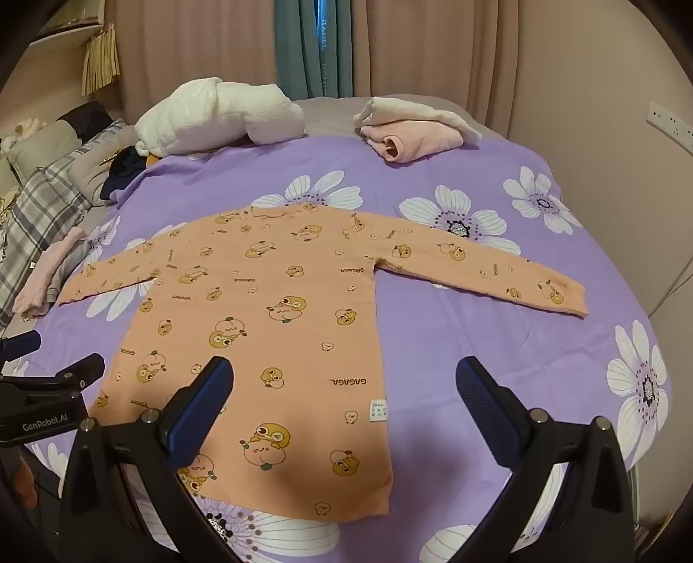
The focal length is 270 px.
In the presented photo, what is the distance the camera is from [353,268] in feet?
1.185

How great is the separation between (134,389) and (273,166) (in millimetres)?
535

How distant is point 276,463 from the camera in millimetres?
192

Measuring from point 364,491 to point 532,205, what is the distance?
25.54 inches

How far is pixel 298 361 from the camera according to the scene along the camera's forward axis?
0.267 meters

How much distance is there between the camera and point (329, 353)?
273 mm

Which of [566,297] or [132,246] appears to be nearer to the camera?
[566,297]

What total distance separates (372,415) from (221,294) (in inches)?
9.74

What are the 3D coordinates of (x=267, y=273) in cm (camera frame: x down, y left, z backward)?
(-1.3, 11.1, -36.5)

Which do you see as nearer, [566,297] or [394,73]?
[566,297]

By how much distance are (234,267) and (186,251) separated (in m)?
0.118

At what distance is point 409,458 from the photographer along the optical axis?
19.6cm

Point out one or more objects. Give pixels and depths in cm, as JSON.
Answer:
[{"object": "sewn-in label", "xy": [377, 409], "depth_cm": 23.0}]

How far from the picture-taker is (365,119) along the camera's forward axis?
23.40 inches

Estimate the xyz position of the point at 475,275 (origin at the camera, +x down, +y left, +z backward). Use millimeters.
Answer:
(-11, -182, -345)

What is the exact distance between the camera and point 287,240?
419 mm

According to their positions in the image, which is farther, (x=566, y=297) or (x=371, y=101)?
(x=371, y=101)

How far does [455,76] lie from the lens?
98.1cm
